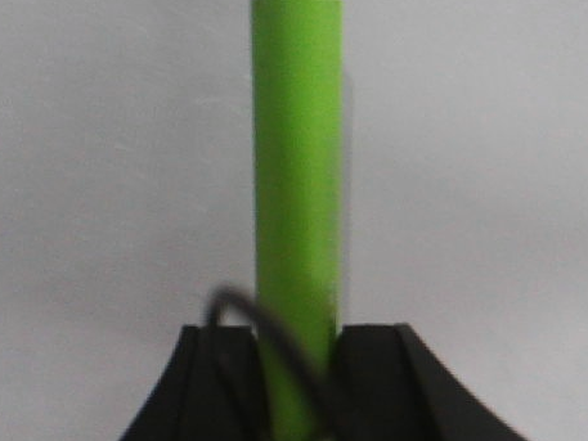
Estimate the true distance between the spot at (1, 151) and the spot at (36, 171). I need it in inches. Answer: 0.3
Measure the straight-line distance from the spot at (153, 66) to the spot at (430, 404). I need it in inches. Answer: 3.2
Who is nearer to the camera, the spot at (430, 404) or the spot at (562, 433)? Answer: spot at (430, 404)
How far does the spot at (529, 152) sit from the spot at (562, 433), in inches? Answer: 2.4
